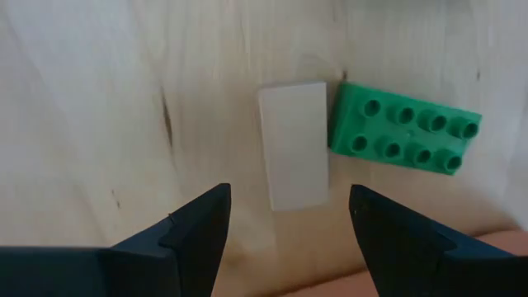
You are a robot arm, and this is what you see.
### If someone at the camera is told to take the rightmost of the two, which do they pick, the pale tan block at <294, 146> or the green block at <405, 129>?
The green block.

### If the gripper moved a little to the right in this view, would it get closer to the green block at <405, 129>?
Yes.

